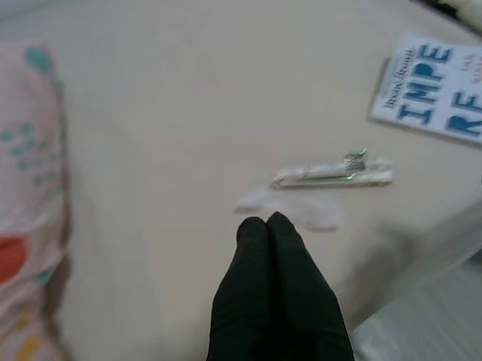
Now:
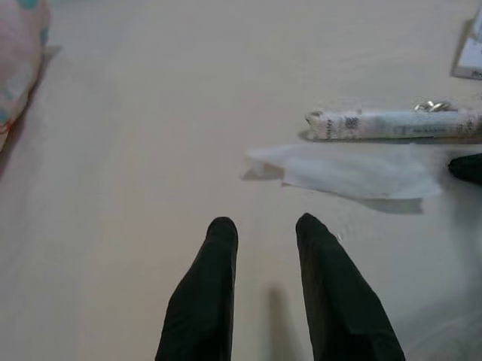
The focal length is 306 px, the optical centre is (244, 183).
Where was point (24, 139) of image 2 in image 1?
[71, 185]
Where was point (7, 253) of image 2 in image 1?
[97, 269]
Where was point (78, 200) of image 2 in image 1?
[127, 232]
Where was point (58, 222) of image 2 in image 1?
[120, 247]
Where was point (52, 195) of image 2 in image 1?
[109, 230]
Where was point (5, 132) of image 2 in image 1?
[60, 185]
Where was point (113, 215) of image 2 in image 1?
[152, 240]
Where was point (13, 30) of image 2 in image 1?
[42, 103]
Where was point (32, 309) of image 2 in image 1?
[125, 297]
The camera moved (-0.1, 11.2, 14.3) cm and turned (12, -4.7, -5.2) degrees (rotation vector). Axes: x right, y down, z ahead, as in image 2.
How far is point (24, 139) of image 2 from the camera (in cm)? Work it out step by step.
Match in image 1: (71, 185)
Lens distortion: small
Corrected for the turn = (71, 185) rotated by (-12, 4.7, 5.2) degrees = (98, 234)
Disparity in y = 234 - 139 = 95 px
Pixels from centre = 234 - 183 = 51 px
Depth = (focal length * move down - pixels from centre * move ahead) / disparity = (306 * 11.2 - 51 * 14.3) / 95 = (3427.2 - 729.3) / 95 = 2697.9 / 95 = 28.4 cm
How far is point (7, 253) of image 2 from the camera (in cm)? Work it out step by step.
Match in image 1: (97, 269)
Lens distortion: small
Corrected for the turn = (97, 269) rotated by (-12, 4.7, 5.2) degrees = (106, 325)
Disparity in x = 106 - 7 = 99 px
Pixels from centre = 106 - 244 = -138 px
Depth = (focal length * move right - pixels from centre * move ahead) / disparity = (306 * (-0.1) - (-138) * 14.3) / 99 = (-30.6 - (-1973.4)) / 99 = 1942.8 / 99 = 19.6 cm
